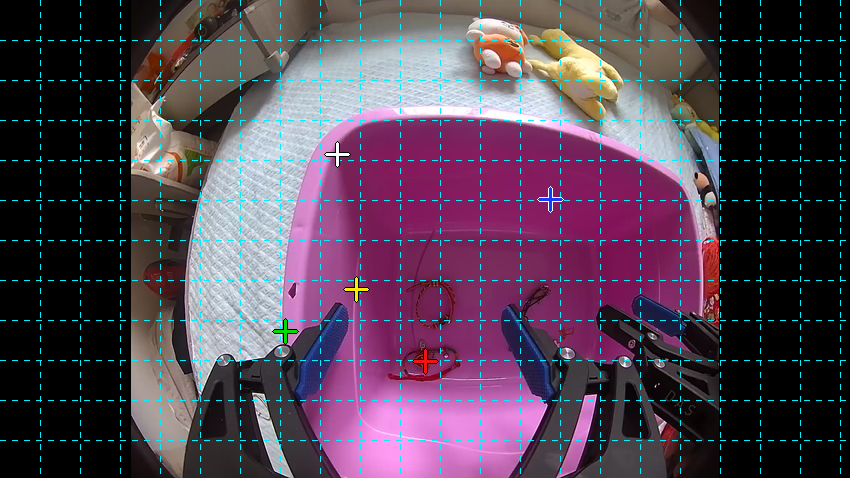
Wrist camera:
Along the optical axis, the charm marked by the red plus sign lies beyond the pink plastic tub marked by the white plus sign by 137 mm.
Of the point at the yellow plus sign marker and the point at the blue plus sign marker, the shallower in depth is the point at the yellow plus sign marker.
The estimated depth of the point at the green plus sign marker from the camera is 98 mm.
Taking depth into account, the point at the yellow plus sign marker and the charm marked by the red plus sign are 154 mm apart.
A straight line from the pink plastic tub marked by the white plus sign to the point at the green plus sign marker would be 105 mm long.
